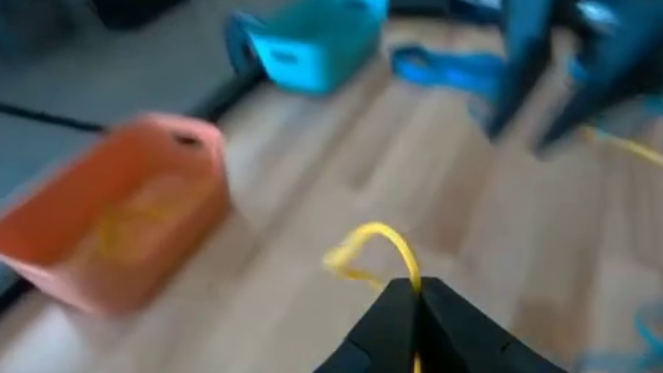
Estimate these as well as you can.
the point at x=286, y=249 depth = 347 mm
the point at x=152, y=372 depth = 286 mm
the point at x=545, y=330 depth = 260 mm
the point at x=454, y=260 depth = 313 mm
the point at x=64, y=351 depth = 308 mm
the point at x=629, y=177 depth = 343 mm
